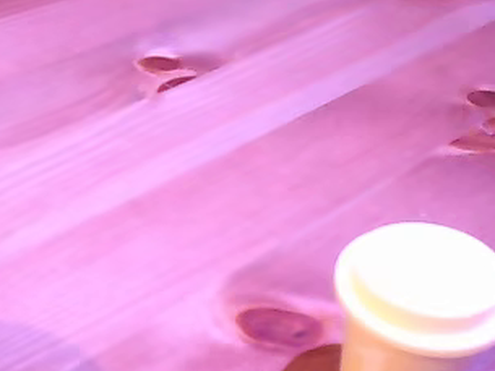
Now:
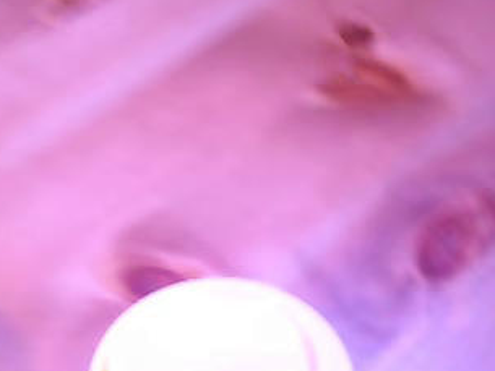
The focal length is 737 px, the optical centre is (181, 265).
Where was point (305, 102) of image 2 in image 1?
[441, 155]
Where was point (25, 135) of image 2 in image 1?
[122, 185]
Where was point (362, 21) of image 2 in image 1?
[491, 88]
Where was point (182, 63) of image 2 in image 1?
[294, 124]
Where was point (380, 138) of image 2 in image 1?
out of view
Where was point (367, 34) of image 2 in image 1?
out of view
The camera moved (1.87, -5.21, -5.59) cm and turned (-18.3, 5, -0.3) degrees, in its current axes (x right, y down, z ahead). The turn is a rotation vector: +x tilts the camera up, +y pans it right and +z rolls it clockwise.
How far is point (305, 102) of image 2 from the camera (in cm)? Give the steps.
In image 1: (441, 155)
Lens distortion: small
With the camera's turn undone = (441, 155) rotated by (18.3, -5, 0.3) degrees = (395, -99)
Parallax in y = -99 - 102 = -201 px
Pixels from centre = -99 - 265 = -364 px
Depth = (focal length · move down - pixels from centre · move ahead) / parallax = (737 · (-5.21) - (-364) · (-5.59)) / (-201) = (-3839.77 - 2034.76) / (-201) = -5874.53 / (-201) = 29.2 cm
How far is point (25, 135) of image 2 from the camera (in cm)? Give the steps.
In image 1: (122, 185)
Lens distortion: small
With the camera's turn undone = (122, 185) rotated by (18.3, -5, 0.3) degrees = (49, -74)
Parallax in y = -74 - 135 = -209 px
Pixels from centre = -74 - 265 = -339 px
Depth = (focal length · move down - pixels from centre · move ahead) / parallax = (737 · (-5.21) - (-339) · (-5.59)) / (-209) = (-3839.77 - 1895.01) / (-209) = -5734.78 / (-209) = 27.4 cm
